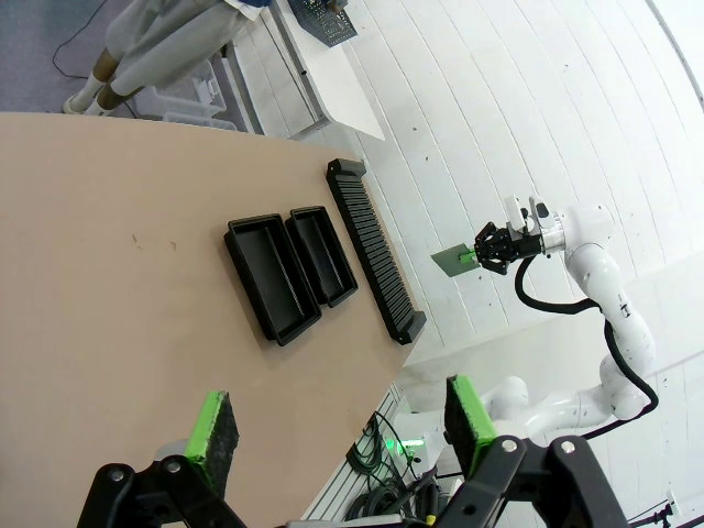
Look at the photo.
The range from the camera to the long rack located at (374, 248) is 39.5 inches.
From the lens, the BCB located at (451, 261) is about 33.2 inches away.
Between the surface at (457, 257) and the surface at (560, 322), the object deeper in the scene is the surface at (560, 322).
Looking through the camera, the surface at (42, 366) is about 10.6 inches away.
Between the surface at (348, 507) and the surface at (594, 146), the one that lies farther from the camera is the surface at (594, 146).
For the surface at (281, 292) versus the surface at (499, 143), closer to the camera is the surface at (281, 292).
